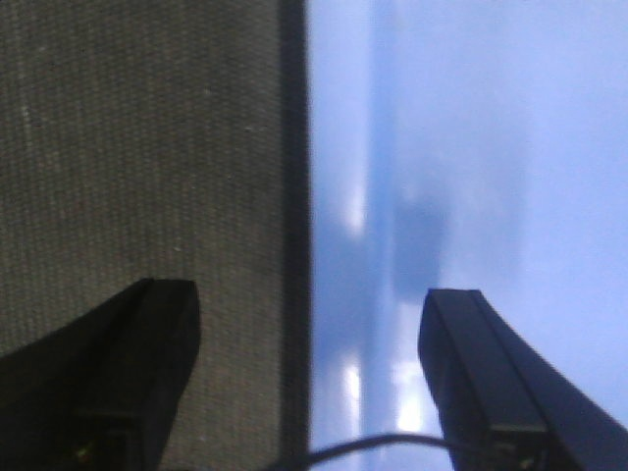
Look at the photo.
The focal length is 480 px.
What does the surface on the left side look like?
Dark, greyish-brown, finely ribbed fabric

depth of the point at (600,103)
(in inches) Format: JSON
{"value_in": 5.6}

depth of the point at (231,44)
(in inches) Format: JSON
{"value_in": 5.9}

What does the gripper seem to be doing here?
Hovering open near a pale blue surface; the exact task isn't clear

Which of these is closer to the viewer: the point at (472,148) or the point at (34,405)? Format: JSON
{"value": "point at (34,405)"}

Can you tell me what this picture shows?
Two dark gripper fingers and a thin dark cable are seen close up in front of a smooth, shiny pale blue surface on the right and a dark ribbed surface on the left.

